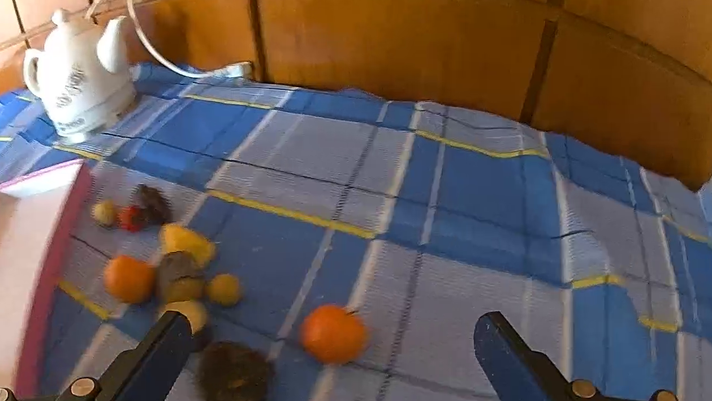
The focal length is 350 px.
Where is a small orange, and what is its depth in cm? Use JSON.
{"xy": [334, 335], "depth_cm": 20.0}
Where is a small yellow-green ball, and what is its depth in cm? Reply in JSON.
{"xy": [224, 289], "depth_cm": 23.8}
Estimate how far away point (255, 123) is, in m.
0.406
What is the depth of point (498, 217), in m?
0.296
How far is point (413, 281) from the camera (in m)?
0.259
